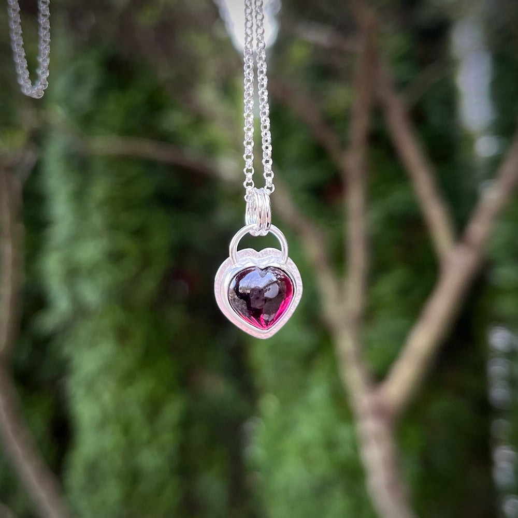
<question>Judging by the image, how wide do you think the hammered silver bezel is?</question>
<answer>1.3 cm</answer>
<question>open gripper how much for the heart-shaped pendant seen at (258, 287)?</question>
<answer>1.4 cm</answer>
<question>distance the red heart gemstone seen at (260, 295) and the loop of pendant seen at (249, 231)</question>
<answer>1.0 cm</answer>
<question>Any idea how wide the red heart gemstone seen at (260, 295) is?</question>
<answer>1.0 cm</answer>
